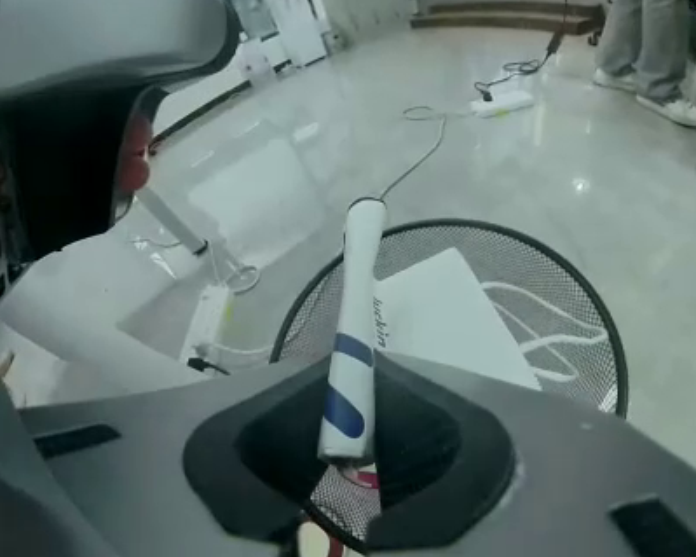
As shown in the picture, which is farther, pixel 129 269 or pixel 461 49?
pixel 461 49

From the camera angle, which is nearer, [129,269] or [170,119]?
[129,269]

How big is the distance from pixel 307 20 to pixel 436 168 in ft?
7.926

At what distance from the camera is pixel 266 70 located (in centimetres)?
200.9

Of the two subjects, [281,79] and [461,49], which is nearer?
[461,49]

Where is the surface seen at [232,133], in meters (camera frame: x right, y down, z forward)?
(-0.722, -0.863, 1.387)

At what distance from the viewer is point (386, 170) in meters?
0.701

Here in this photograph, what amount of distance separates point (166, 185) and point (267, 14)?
2.471 metres

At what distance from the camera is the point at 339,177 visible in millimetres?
750

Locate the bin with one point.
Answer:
(564,299)

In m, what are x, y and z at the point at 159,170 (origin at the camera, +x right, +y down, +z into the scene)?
(-1.307, -0.685, 1.489)

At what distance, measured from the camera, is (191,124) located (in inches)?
80.91

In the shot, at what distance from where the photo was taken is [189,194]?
1.046 m

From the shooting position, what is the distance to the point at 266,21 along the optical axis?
6.569 ft

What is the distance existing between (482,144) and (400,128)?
0.307 meters

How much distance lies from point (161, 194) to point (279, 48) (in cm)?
218.4

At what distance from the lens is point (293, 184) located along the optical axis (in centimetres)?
80.6

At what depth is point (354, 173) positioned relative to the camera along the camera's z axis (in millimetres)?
735

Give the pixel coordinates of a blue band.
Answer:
(353,348)

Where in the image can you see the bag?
(447,311)
